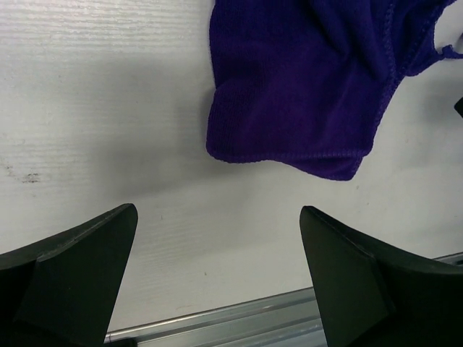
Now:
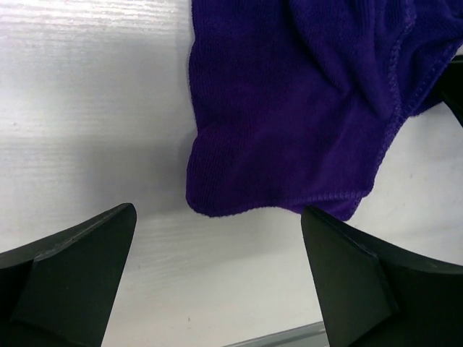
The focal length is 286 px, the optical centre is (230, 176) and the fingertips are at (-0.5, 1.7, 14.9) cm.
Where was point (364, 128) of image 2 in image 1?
[363, 90]
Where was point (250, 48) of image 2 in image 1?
[263, 12]
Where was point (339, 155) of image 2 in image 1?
[341, 115]
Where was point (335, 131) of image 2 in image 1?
[337, 92]
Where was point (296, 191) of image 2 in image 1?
[303, 147]
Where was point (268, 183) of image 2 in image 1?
[276, 137]
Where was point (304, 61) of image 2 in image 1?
[309, 24]
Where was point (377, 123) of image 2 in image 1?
[374, 85]
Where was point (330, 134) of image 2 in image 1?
[333, 95]
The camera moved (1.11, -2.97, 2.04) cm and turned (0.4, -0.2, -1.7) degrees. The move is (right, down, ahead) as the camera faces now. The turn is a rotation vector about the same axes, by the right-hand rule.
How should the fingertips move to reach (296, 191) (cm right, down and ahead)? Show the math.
Same point in image 1: (303, 147)
Lens distortion: small
Corrected for the turn = (303, 147) rotated by (-0.4, 0.2, 1.7) degrees = (305, 151)
Parallax in y = 151 − 191 = -40 px
Pixels from centre = 151 − 176 = -25 px
Depth = (focal length × move down − pixels from centre × move ahead) ÷ parallax = (286 × (-2.97) − (-25) × 2.04) ÷ (-40) = (-849.42 − (-51)) ÷ (-40) = -798.42 ÷ (-40) = 20.0 cm
Right of the camera = (x − centre x) × depth ÷ focal length = (296 − 230) × 20.0 ÷ 286 = 4.6 cm
Down from the camera = (y − centre y) × depth ÷ focal length = (191 − 176) × 20.0 ÷ 286 = 1.0 cm
Offset = (right, down, depth) − fingertips = (4.6, 1.0, 20.0) − (-0.5, 1.7, 14.9) = (5.1, -0.7, 5.1) cm
Would the fingertips close on that exact spot? no
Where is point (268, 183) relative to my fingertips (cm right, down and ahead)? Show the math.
Same point in image 1: (276, 137)
Lens distortion: small
Corrected for the turn = (276, 137) rotated by (-0.4, 0.2, 1.7) degrees = (278, 140)
Parallax in y = 140 − 183 = -43 px
Pixels from centre = 140 − 176 = -36 px
Depth = (focal length × move down − pixels from centre × move ahead) ÷ parallax = (286 × (-2.97) − (-36) × 2.04) ÷ (-43) = (-849.42 − (-73.44)) ÷ (-43) = -775.98 ÷ (-43) = 18.0 cm
Right of the camera = (x − centre x) × depth ÷ focal length = (268 − 230) × 18.0 ÷ 286 = 2.4 cm
Down from the camera = (y − centre y) × depth ÷ focal length = (183 − 176) × 18.0 ÷ 286 = 0.4 cm
Offset = (right, down, depth) − fingertips = (2.4, 0.4, 18.0) − (-0.5, 1.7, 14.9) = (2.9, -1.3, 3.1) cm
Would the fingertips close on that exact spot? no
